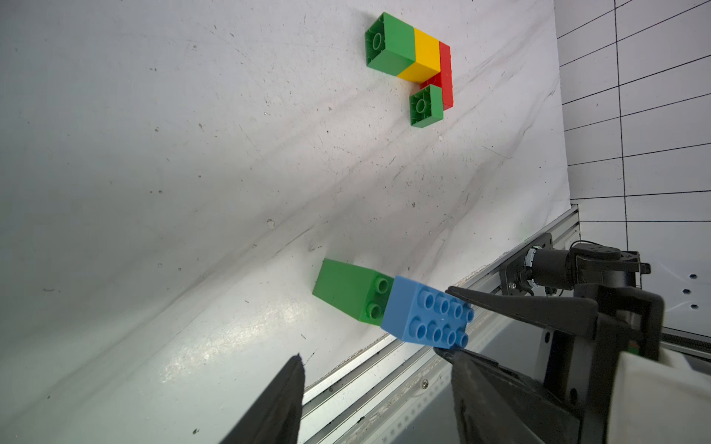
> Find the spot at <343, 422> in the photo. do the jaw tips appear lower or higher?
Higher
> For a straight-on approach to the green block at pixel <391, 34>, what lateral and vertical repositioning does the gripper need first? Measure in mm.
Right by 22 millimetres, up by 130 millimetres
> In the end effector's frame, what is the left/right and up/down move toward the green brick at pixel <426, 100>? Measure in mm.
Right by 64 millimetres, up by 77 millimetres
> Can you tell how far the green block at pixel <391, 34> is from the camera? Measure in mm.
230 millimetres
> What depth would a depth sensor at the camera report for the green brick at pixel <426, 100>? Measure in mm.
273 millimetres
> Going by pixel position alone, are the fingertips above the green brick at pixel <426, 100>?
No
